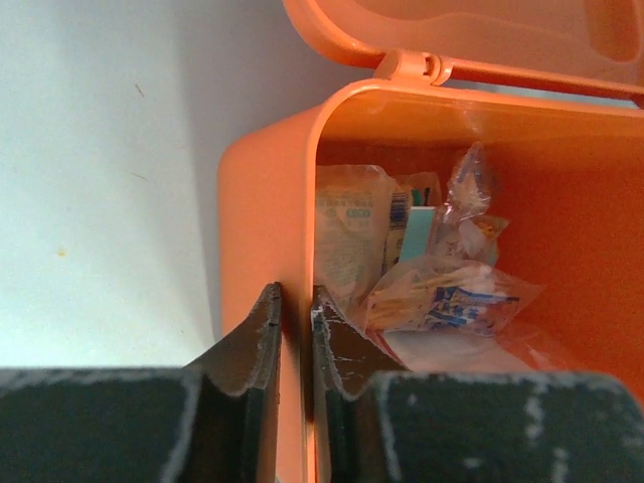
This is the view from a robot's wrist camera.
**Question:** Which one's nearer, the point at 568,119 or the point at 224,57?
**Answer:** point at 568,119

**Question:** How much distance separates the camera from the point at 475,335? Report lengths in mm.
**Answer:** 251

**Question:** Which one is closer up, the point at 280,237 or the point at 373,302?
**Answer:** point at 280,237

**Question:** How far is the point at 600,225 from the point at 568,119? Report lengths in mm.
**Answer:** 92

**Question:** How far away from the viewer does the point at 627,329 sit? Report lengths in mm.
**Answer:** 233

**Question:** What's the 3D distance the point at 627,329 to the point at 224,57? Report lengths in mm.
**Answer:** 254

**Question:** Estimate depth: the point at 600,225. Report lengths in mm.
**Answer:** 241

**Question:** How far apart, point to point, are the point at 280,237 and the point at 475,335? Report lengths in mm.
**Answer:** 159

